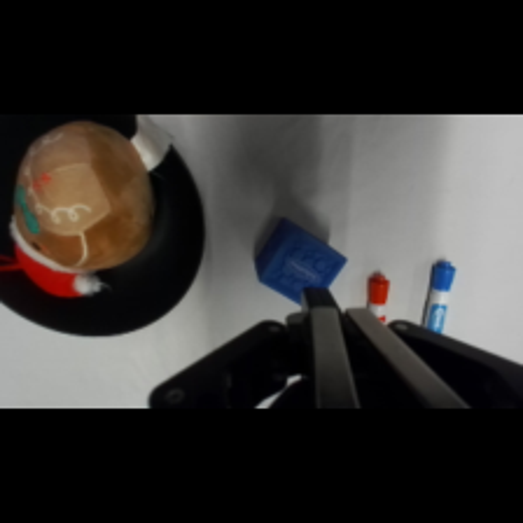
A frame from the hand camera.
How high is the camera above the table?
~28cm
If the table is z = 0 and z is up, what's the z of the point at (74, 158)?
~8cm
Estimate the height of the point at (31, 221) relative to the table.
~8cm
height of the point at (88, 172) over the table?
~8cm
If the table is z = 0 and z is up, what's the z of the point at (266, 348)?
~19cm
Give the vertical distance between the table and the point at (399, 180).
~0cm
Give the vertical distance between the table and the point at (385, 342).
~20cm
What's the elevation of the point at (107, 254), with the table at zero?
~8cm
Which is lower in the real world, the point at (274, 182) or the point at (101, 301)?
the point at (274, 182)
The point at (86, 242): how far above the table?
~8cm
